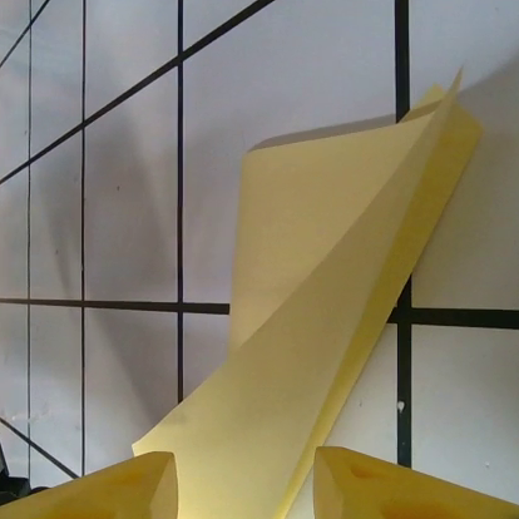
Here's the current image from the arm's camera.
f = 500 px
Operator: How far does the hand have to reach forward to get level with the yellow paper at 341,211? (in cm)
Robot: 6.2cm
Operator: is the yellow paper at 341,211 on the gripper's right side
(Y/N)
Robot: Y
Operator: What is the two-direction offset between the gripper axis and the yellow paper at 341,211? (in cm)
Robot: right: 2.7cm; up: 3.2cm
